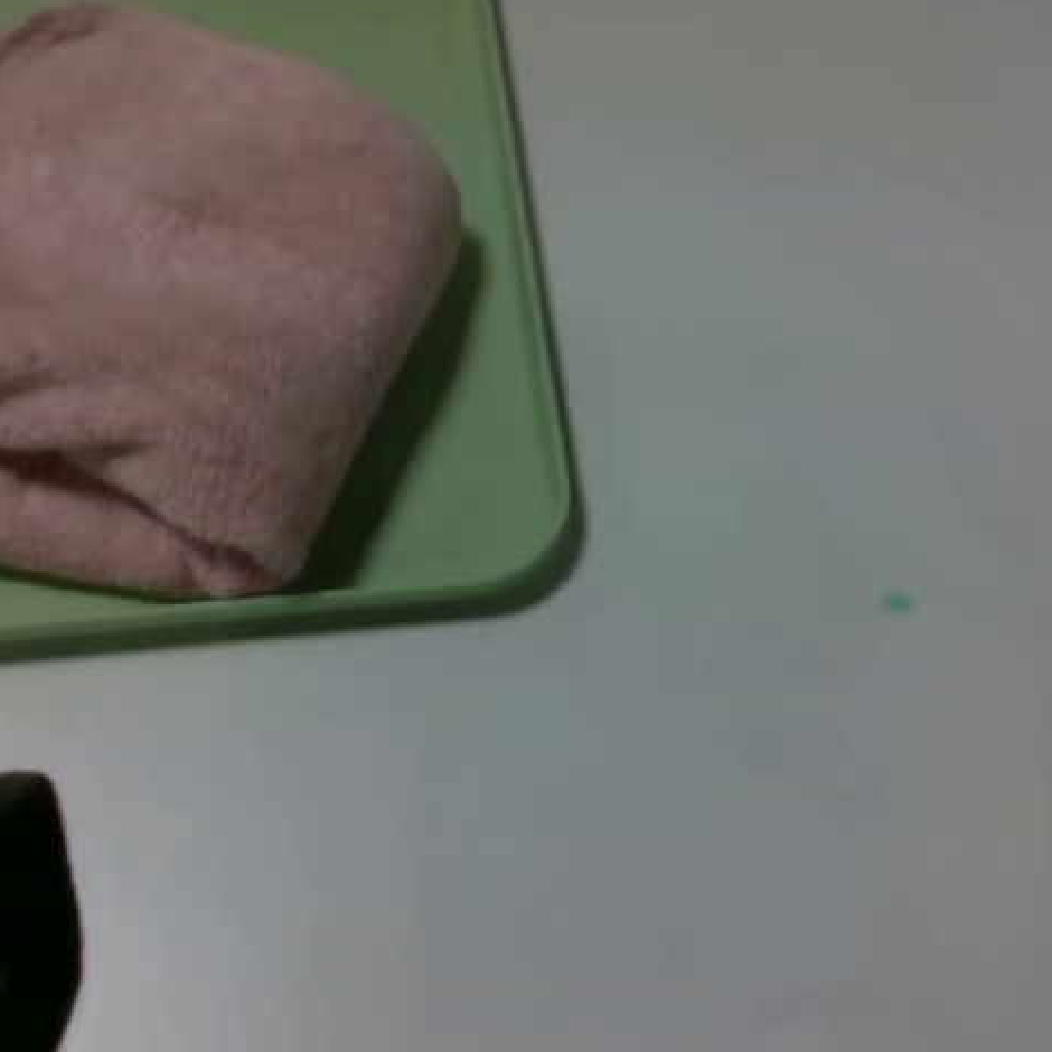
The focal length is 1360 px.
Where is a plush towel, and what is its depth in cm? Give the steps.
Location: (153, 251)
Edge pixels: (42, 572), (204, 32)
Span in pixels = √((204 − 42)² + (572 − 32)²) = 564 px
Physical span ≈ 17.9 cm
Depth = focal length × physical span ÷ span in pixels = 1360 × 17.9 ÷ 564 = 43.2 cm
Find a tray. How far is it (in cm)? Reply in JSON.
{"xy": [451, 524], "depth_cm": 41.8}
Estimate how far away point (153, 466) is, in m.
0.372
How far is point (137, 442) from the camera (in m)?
0.372
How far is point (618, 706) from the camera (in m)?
0.390
